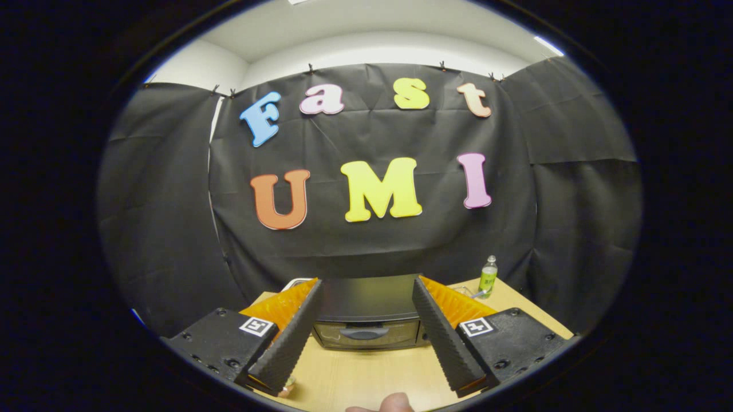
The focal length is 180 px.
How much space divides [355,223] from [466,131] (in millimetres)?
808

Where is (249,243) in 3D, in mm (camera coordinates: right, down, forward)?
(-580, 188, 723)

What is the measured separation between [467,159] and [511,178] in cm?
32.9

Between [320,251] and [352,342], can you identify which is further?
[320,251]

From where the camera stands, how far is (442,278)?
2.661 feet

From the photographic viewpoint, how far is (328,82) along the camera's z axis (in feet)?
2.53

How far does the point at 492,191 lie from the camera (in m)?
0.82

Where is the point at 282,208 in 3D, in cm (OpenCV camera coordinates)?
(-40.6, -0.3, 76.6)

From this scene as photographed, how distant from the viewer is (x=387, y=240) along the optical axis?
0.80 metres

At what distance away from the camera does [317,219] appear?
0.78 metres

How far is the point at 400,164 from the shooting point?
82.0 centimetres

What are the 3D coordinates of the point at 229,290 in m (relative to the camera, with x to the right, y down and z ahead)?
(-0.757, 0.501, 0.656)

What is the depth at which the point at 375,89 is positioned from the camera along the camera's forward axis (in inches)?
31.18

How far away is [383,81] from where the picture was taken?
0.80 m

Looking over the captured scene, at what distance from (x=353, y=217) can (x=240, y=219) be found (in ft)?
1.84

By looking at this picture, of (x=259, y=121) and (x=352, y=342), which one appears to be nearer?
(x=352, y=342)

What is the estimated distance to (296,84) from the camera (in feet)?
2.47

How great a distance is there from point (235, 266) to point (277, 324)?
3.157 feet

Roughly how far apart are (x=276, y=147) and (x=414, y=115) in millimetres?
718

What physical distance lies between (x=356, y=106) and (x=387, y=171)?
16.78 inches

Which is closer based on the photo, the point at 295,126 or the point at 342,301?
the point at 342,301
